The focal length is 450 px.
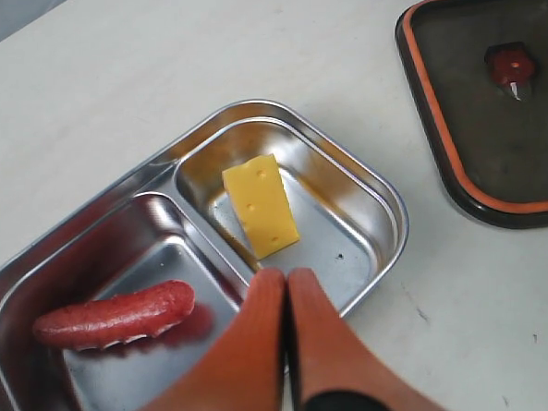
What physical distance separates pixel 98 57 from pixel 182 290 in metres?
0.30

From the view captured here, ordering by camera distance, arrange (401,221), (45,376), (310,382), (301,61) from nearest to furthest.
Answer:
(310,382), (401,221), (45,376), (301,61)

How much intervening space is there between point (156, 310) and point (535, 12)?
1.291 feet

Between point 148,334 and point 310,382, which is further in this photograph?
point 148,334

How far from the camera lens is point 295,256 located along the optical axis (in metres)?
0.31

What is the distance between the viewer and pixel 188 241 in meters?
0.32

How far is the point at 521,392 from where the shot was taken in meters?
0.25

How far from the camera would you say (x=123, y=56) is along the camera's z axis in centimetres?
46.2

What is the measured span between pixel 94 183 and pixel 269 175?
17.8 centimetres

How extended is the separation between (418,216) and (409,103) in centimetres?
10.4

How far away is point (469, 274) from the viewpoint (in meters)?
0.29

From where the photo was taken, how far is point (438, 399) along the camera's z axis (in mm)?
257

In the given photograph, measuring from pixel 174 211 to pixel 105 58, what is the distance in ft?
0.83

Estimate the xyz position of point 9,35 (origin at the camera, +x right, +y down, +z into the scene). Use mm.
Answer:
(-313, -202, 541)

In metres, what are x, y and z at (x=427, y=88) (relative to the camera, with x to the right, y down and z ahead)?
(0.120, -0.092, 0.353)

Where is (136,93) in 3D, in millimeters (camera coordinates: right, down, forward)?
(-130, -106, 429)

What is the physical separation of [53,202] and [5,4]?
293 mm

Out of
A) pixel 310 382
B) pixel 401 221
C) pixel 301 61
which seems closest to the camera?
pixel 310 382

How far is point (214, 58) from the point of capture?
436 millimetres

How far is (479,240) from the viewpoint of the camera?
0.30m

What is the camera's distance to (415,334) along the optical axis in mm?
276

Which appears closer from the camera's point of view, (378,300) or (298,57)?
(378,300)
